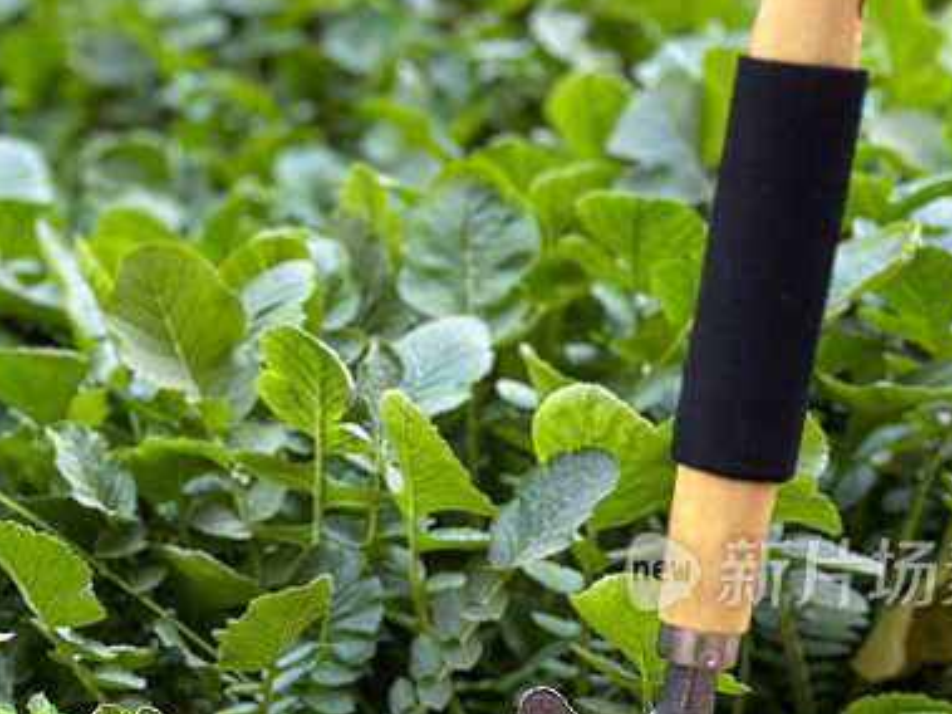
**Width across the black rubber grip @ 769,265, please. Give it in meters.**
0.027 m.

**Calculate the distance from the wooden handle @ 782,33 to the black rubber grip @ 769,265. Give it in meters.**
0.049 m.

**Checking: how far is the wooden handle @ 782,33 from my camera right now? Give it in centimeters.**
63.6 cm.

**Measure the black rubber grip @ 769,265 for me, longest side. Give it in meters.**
0.091 m.

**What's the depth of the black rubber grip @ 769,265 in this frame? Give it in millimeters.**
648 mm.

